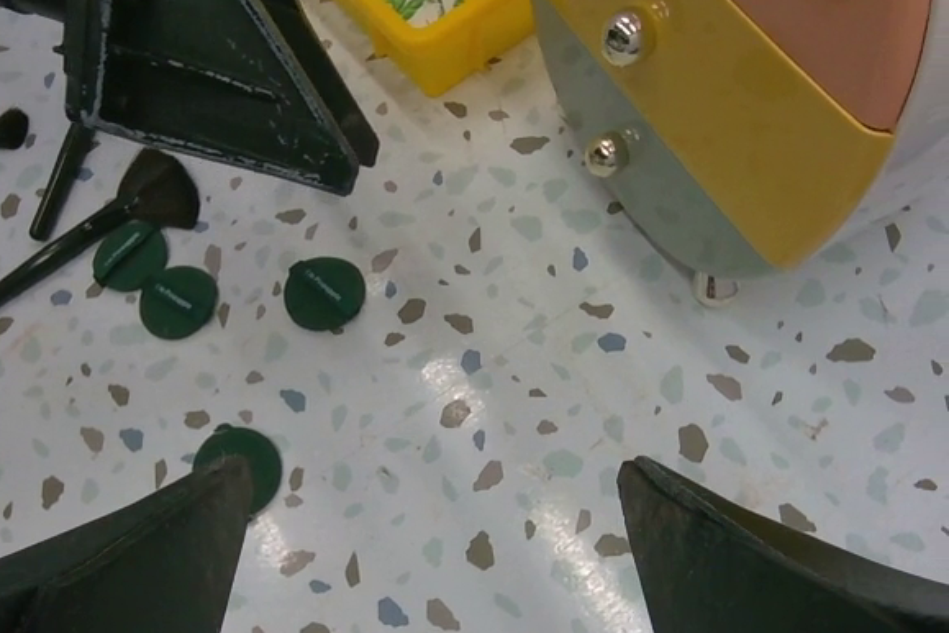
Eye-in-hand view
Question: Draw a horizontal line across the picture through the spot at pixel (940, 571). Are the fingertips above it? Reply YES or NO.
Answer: YES

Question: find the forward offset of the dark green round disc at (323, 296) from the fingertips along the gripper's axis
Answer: 22 cm

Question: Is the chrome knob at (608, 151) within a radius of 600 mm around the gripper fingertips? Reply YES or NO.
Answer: YES

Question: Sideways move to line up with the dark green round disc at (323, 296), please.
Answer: Left by 7 cm

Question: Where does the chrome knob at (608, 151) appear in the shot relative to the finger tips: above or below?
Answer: Above

